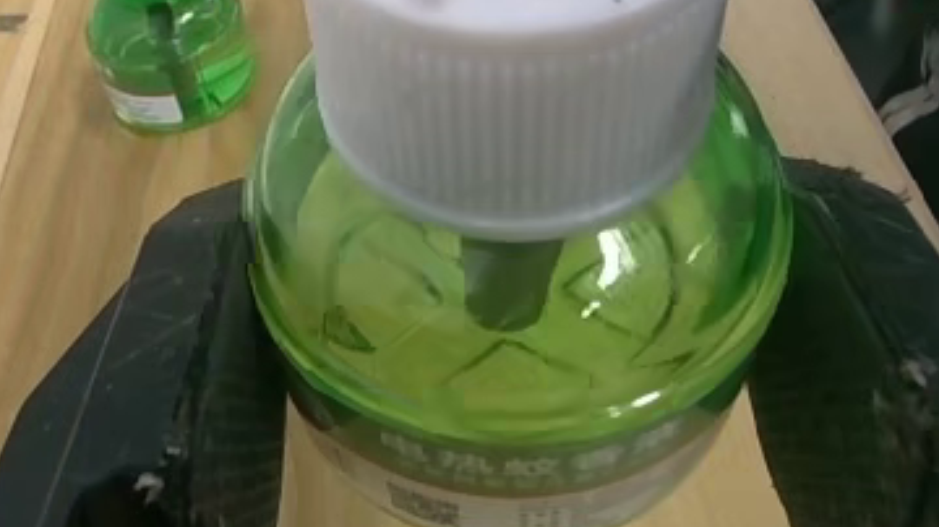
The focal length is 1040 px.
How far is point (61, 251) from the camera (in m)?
0.257
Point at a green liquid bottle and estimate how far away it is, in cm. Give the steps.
Location: (170, 48)
Edges: (88, 43), (241, 7)
Size in the image = √((241 − 88)² + (43 − 7)²) = 157 px
Real size ≈ 4.2 cm
Distance from the camera = focal length × real size ÷ size in the image = 1040 × 4.2 ÷ 157 = 27.8 cm
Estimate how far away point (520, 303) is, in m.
0.069
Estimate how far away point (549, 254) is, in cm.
6.8
